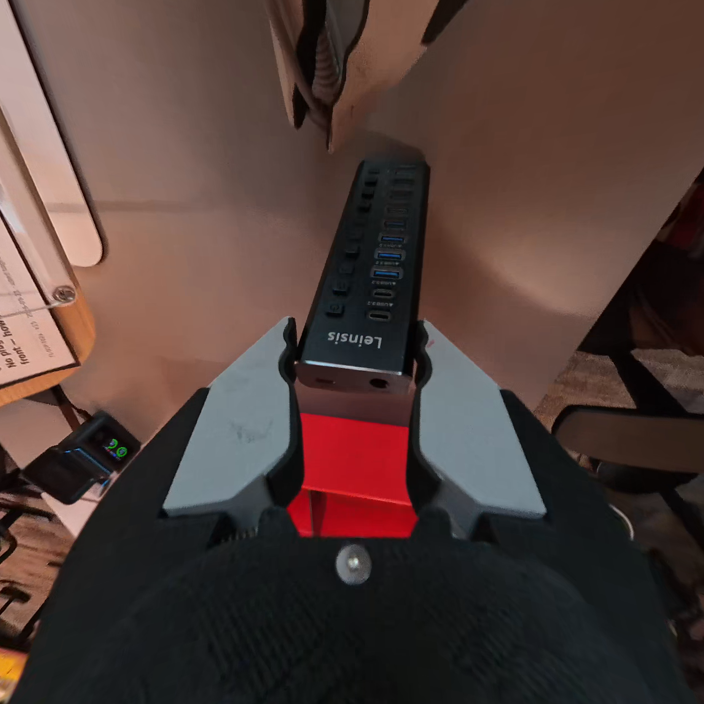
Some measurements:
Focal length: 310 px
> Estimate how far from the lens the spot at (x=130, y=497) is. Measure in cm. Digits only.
6.4
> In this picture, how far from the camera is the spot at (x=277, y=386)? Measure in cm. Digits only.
9.3
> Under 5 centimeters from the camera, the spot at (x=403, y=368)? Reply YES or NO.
NO.
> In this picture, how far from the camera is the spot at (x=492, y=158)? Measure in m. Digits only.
0.208
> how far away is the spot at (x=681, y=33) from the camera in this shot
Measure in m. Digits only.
0.164
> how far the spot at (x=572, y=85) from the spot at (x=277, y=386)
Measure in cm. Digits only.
24.8
